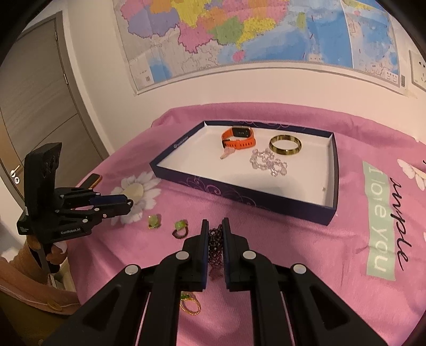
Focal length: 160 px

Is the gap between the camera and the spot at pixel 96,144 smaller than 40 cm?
No.
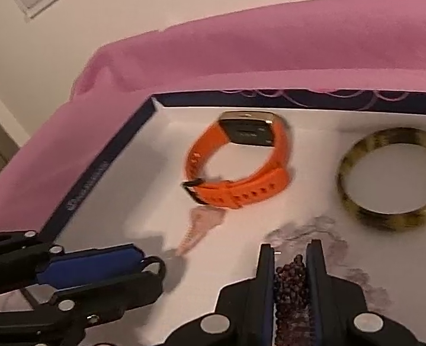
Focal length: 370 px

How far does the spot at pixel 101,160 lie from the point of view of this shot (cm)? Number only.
27.4
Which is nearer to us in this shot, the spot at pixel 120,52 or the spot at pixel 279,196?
spot at pixel 279,196
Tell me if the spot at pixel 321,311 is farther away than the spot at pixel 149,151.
No.
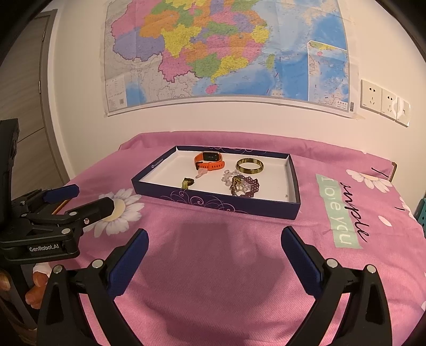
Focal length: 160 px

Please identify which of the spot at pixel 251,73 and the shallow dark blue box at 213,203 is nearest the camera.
shallow dark blue box at 213,203
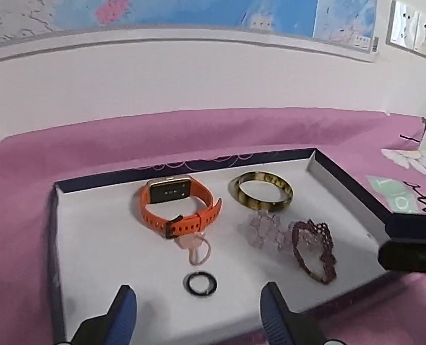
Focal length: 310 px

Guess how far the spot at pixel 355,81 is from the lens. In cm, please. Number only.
47.9
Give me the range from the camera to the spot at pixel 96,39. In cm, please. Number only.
30.6
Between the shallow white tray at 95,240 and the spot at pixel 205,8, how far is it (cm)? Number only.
28.9
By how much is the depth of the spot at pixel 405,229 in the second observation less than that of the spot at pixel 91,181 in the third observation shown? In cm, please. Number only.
21.2
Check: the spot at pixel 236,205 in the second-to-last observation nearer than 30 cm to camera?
Yes.
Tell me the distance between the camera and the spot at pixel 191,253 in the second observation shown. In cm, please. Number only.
20.1
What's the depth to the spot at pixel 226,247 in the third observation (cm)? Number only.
19.4
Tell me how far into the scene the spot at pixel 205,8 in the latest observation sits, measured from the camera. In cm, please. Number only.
33.5
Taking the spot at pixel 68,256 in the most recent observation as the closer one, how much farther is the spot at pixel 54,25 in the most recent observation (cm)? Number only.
5.7
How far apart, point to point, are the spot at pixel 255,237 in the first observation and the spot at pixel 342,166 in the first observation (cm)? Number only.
19.2
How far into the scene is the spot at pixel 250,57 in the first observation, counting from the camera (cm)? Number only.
30.2
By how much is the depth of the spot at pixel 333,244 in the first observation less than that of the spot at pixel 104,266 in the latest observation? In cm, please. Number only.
8.5
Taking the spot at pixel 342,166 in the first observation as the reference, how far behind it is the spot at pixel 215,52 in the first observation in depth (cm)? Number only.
12.7
